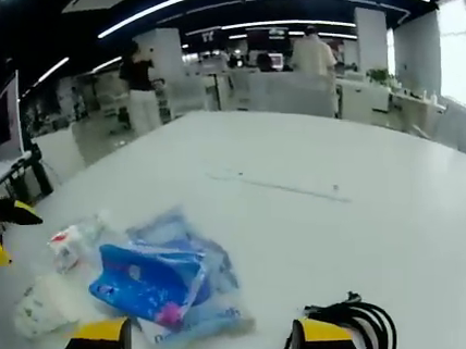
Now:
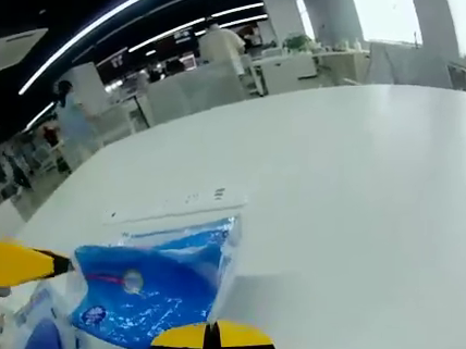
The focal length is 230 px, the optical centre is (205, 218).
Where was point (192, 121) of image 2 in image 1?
[292, 120]
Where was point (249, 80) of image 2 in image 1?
[328, 96]
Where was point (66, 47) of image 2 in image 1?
[159, 7]
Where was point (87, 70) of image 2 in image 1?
[170, 35]
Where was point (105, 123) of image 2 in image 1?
[178, 90]
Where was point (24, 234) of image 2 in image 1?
[110, 163]
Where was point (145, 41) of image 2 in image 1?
[236, 25]
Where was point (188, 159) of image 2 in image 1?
[301, 152]
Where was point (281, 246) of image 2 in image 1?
[379, 233]
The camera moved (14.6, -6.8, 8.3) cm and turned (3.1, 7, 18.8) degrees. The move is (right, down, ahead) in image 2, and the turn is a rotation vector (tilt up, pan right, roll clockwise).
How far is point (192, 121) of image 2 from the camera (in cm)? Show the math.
Match in image 1: (292, 120)
Lens distortion: too large to triangulate
Estimated depth ≈ 72.7 cm
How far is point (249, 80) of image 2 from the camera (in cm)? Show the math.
Match in image 1: (328, 96)
Lens distortion: too large to triangulate
Estimated depth ≈ 233.3 cm
